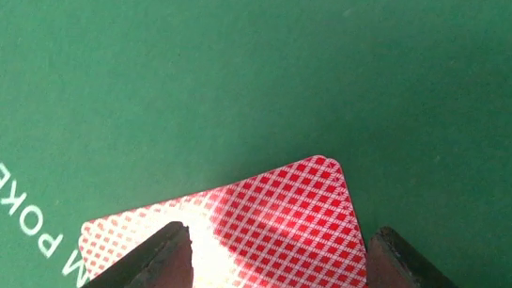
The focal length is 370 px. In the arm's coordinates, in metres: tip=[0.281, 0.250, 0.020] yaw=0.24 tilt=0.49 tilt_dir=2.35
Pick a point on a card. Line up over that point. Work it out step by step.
Card: pixel (279, 250)
Going straight down, the gripper lands at: (288, 238)
Gap right in the image: about -0.003 m
Gap up in the image: about -0.003 m
Image right, in the arm's axes = (cos(yaw), sin(yaw)) = (cos(0.24), sin(0.24)) = (0.971, 0.238)
Image up, in the arm's axes = (-sin(yaw), cos(yaw)) = (-0.238, 0.971)
Move = gap right * image right + gap up * image up = -0.003 * (0.971, 0.238) + (-0.003) * (-0.238, 0.971) = (-0.002, -0.004) m
Target = tip + move = (0.281, 0.250) + (-0.002, -0.004) = (0.279, 0.246) m
Length of the move = sqrt((-0.002)^2 + (-0.004)^2) = 0.004 m
Lined up to begin with (within 0.02 m)? 0.004 < 0.02, so yes
